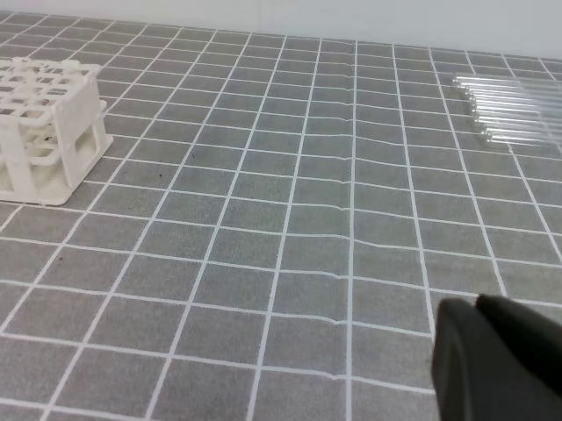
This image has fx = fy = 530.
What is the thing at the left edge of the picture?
A cream-coloured rack with square openings

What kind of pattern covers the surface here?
A grid of pale lines on grey

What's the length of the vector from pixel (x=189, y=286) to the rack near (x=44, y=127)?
approximately 0.148 m

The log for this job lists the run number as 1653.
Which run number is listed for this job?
The run number listed is 1653.

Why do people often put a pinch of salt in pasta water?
Salt seasons the pasta as it cooks, so it tastes better.

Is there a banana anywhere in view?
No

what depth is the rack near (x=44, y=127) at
approximately 0.358 m

